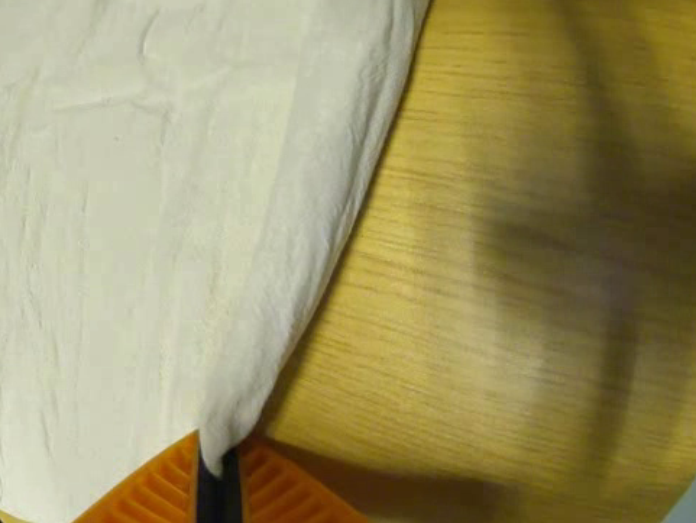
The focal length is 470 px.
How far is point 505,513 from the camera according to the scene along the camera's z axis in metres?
0.099

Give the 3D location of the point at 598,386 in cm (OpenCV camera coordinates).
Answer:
(5.9, 3.1, 9.2)

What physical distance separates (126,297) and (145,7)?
0.138 metres

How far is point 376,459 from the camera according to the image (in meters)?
0.115

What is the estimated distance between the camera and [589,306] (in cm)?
9.4

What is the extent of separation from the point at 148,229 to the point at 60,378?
3.64 inches

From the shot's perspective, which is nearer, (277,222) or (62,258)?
(277,222)

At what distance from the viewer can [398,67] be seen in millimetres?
109

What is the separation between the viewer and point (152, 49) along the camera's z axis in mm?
150

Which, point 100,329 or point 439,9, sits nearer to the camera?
point 439,9

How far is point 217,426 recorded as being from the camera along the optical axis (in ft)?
0.398

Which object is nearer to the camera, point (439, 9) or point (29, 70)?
point (439, 9)

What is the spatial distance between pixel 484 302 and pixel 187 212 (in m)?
0.093

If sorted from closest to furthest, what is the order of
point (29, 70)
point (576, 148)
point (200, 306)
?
1. point (576, 148)
2. point (200, 306)
3. point (29, 70)

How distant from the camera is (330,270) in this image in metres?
0.119

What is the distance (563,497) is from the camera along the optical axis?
0.304ft

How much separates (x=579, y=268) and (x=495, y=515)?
0.071 metres

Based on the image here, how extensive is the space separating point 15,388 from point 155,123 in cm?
17.1

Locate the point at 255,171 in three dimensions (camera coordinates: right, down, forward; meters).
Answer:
(-0.026, -0.029, 0.128)

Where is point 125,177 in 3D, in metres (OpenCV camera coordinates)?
(-0.081, -0.035, 0.153)

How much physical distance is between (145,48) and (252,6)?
53mm

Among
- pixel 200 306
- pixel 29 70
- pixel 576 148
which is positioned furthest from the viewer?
pixel 29 70

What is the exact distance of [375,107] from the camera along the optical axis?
11.2 cm
